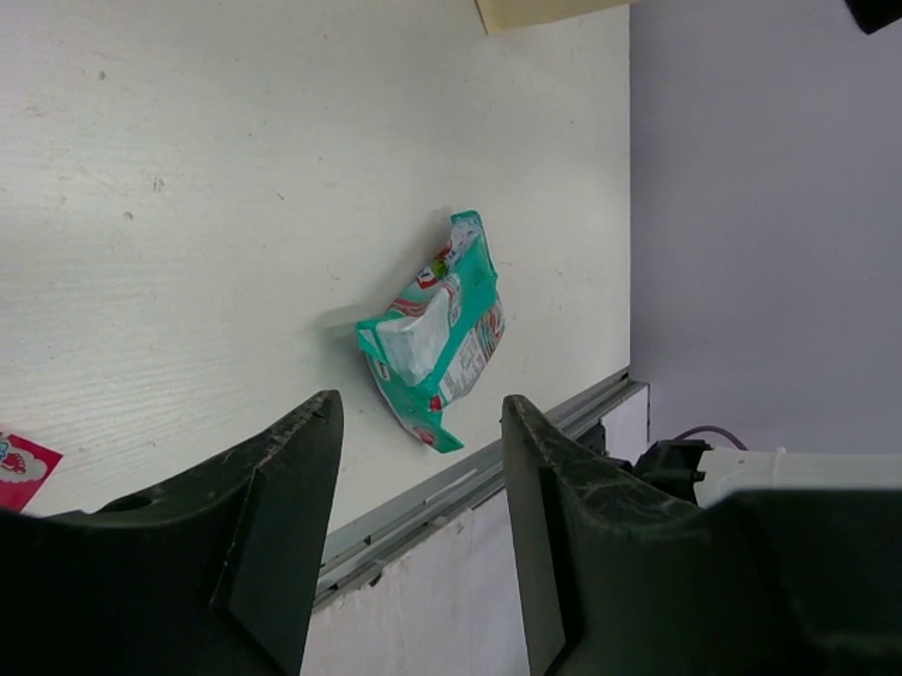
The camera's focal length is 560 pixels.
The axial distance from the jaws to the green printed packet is 143 millimeters.
